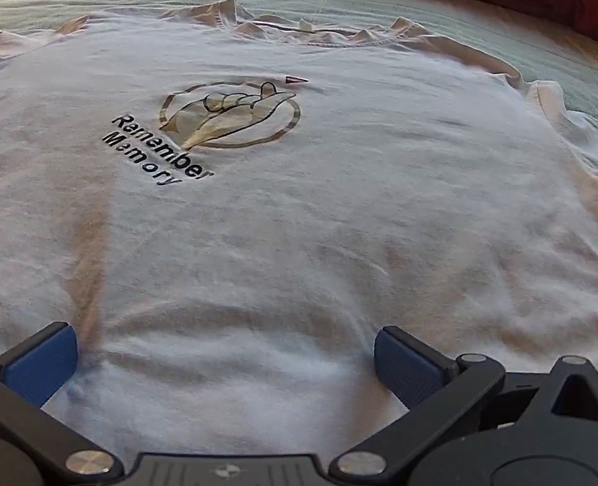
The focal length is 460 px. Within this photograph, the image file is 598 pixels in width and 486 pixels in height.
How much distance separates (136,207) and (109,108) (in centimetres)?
9.8

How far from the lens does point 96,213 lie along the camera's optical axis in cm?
18.2

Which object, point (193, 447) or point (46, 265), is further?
point (46, 265)

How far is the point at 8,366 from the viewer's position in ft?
0.278

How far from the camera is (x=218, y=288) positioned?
15.9 centimetres

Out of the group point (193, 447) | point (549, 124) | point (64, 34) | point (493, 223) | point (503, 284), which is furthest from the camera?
point (64, 34)

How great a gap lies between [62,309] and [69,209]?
0.057 metres

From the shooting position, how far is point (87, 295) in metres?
0.150

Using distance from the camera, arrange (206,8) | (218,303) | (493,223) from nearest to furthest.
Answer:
(218,303), (493,223), (206,8)

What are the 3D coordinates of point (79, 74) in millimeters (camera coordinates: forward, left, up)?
(285, 153, 120)

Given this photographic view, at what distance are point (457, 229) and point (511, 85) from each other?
23.2cm

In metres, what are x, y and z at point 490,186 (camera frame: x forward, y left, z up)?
(0.220, -0.098, 0.028)

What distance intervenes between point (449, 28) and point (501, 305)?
0.397 meters

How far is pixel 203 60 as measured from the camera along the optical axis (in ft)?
1.015

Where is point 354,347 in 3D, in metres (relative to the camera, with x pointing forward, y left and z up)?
(0.147, -0.018, -0.034)

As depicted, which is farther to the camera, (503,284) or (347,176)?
(347,176)

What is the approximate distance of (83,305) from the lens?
0.146 metres

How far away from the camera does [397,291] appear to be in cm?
16.6

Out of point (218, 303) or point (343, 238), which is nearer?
point (218, 303)

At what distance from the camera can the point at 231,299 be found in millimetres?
156

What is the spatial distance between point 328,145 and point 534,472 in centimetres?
19.6

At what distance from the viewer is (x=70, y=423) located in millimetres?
114
